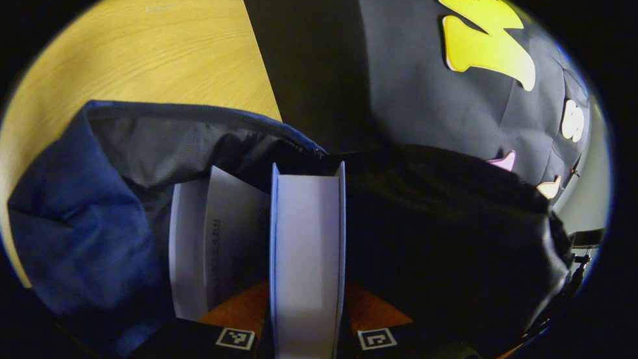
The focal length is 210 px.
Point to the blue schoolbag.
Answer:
(84, 228)

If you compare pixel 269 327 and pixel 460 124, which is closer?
pixel 269 327

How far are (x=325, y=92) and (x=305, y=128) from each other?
0.359ft

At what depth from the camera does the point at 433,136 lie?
1.260 feet

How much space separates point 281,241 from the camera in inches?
3.86

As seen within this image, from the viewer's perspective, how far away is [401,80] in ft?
0.993

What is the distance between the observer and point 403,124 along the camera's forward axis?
37.6cm

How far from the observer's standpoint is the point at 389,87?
316 millimetres

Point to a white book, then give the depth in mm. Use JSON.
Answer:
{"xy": [306, 266], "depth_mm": 94}

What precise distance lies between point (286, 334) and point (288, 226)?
71 mm

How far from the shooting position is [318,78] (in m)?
0.335

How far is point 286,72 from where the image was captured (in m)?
0.332

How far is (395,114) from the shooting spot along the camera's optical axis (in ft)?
1.185

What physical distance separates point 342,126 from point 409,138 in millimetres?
148

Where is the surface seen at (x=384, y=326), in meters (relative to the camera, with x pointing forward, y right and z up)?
(0.066, 0.031, -0.074)

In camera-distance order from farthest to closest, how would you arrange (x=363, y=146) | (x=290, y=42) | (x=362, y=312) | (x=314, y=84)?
(x=363, y=146) > (x=314, y=84) > (x=290, y=42) > (x=362, y=312)

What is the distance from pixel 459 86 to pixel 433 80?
0.062 meters

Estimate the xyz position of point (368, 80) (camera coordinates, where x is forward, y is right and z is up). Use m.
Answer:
(0.315, 0.088, 0.197)
